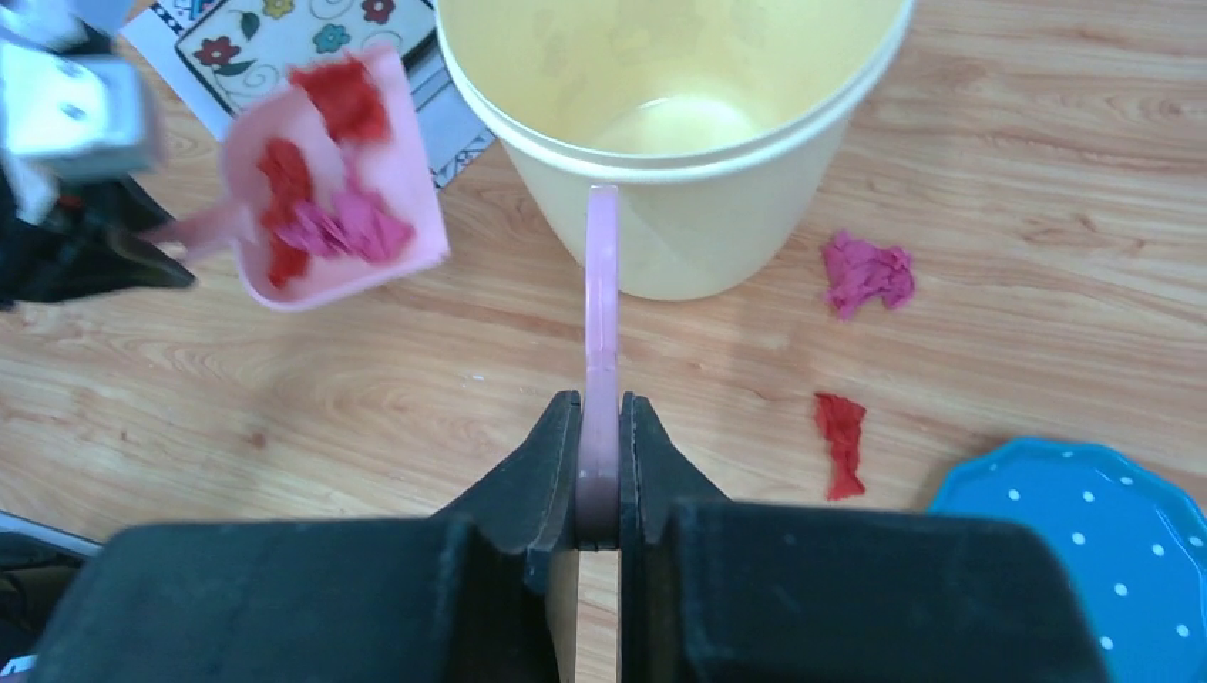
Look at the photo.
I need the 3D location of the red scrap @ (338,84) in the camera's coordinate frame (x forward, y left, z up). What is it in millimetres? -> (358, 153, 149)
Give three numbers, x, y, z, in millimetres: the position of the pink dustpan relative to the camera, with axes x forward, y left, z up. -> (361, 225, 65)
